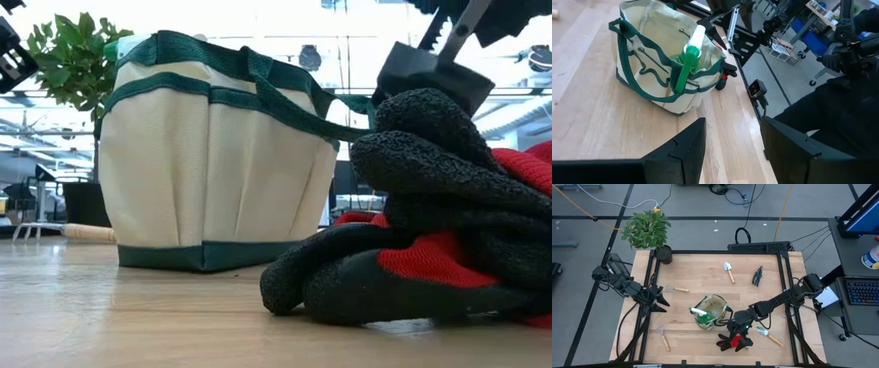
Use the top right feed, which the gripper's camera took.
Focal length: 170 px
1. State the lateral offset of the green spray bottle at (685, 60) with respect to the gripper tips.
4.7 cm to the left
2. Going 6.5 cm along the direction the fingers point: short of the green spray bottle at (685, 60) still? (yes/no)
yes
